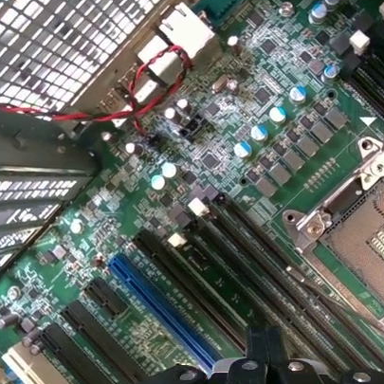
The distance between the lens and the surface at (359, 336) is 19 centimetres.
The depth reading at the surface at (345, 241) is 19 centimetres.
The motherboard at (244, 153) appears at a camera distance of 20 centimetres.
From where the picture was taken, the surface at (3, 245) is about 21 centimetres away.
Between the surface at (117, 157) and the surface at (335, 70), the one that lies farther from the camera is the surface at (117, 157).
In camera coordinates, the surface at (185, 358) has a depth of 22 centimetres.
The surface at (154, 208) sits 22 centimetres from the camera.
